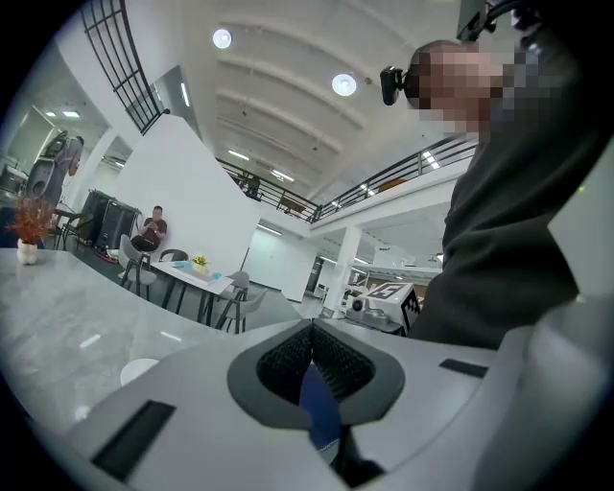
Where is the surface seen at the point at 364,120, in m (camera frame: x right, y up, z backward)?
(1.682, 3.866, -3.393)

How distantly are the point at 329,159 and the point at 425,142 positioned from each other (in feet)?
12.113

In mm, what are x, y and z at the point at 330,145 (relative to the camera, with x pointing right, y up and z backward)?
(786, 3677, -4539)

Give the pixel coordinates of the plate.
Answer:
(140, 369)

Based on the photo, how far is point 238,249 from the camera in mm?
2936

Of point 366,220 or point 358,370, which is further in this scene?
point 366,220

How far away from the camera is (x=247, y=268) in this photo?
4.773m

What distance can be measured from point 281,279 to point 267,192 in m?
3.301

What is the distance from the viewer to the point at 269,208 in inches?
175.07

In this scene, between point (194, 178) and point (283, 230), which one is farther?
point (283, 230)

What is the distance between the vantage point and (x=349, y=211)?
296.1 centimetres

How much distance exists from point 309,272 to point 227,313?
4.514 meters

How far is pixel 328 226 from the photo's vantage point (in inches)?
150.13

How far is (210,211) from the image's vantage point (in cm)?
267.8

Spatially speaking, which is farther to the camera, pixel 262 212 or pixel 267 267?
pixel 267 267

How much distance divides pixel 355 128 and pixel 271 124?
309.6 cm

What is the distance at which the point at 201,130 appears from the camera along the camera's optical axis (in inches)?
158.31

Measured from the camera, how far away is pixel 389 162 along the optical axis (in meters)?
3.644
